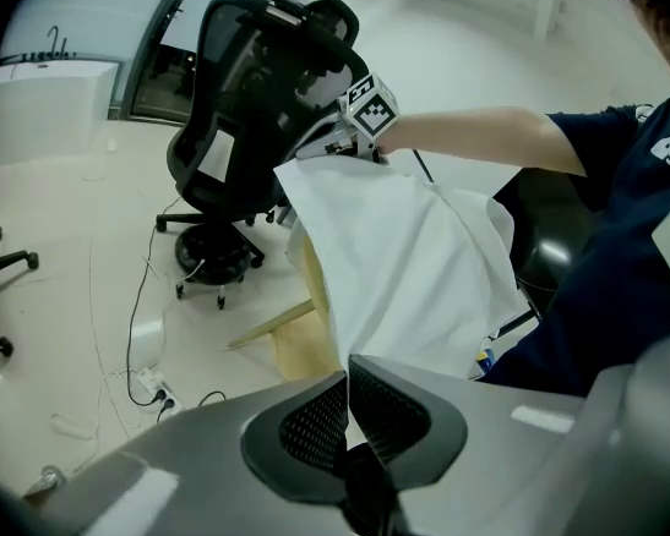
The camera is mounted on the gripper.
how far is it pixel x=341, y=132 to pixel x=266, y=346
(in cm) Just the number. 89.9
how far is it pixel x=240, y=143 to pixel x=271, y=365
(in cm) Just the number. 89.9
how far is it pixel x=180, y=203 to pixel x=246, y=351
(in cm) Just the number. 99.6
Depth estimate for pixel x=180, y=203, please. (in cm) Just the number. 96.0
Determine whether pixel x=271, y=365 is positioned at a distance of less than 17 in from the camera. no
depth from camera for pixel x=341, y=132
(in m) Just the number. 0.270
